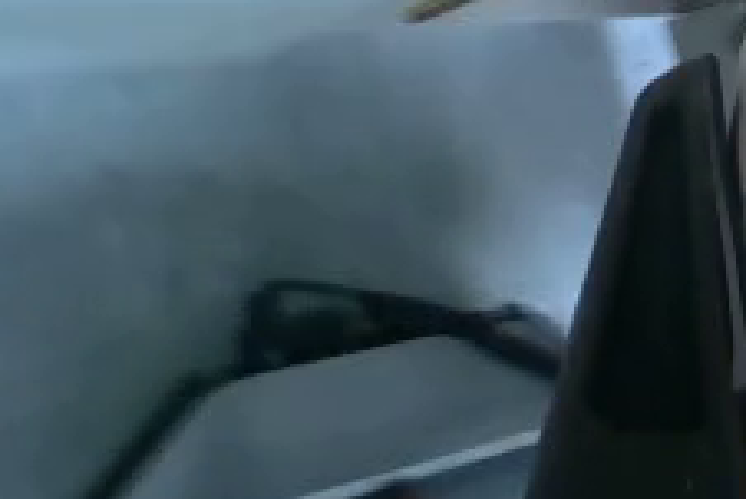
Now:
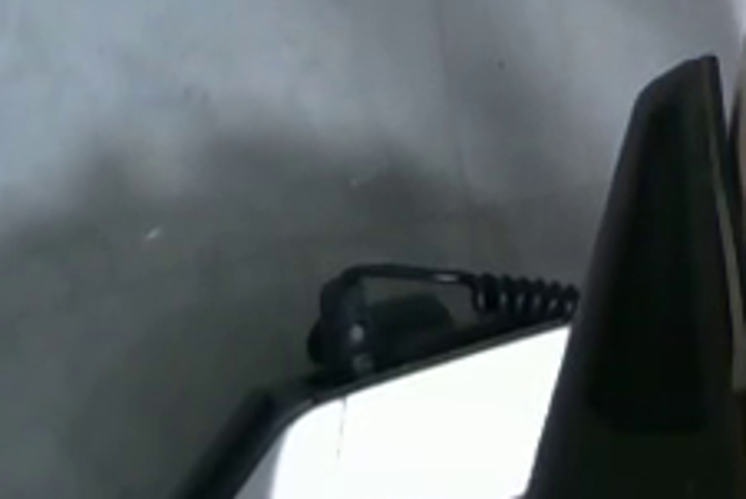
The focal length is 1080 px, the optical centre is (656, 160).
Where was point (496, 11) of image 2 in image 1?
[424, 133]
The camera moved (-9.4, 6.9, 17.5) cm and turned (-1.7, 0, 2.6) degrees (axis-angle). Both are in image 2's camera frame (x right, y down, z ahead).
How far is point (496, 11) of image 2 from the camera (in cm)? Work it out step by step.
Same point in image 1: (424, 133)
Lens distortion: small
Corrected for the turn = (424, 133) rotated by (1.7, 0, -2.6) degrees = (422, 111)
Parallax in y = 111 - 11 = 100 px
Pixels from centre = 111 - 160 = -49 px
Depth = (focal length · move down - pixels from centre · move ahead) / parallax = (1080 · 6.9 - (-49) · 17.5) / 100 = (7452 - (-857.5)) / 100 = 8309.5 / 100 = 83.1 cm
